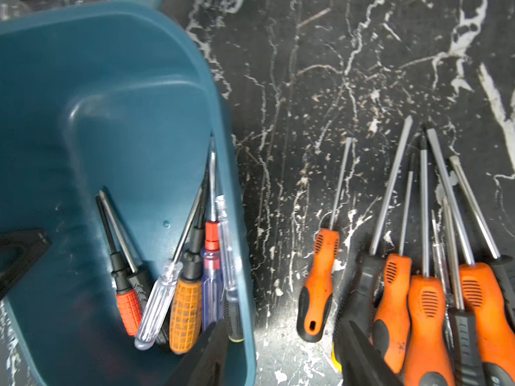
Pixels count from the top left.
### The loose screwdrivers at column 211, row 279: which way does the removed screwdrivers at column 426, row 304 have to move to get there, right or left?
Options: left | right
left

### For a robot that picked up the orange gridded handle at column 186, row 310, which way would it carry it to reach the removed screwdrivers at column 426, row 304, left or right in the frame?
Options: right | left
right

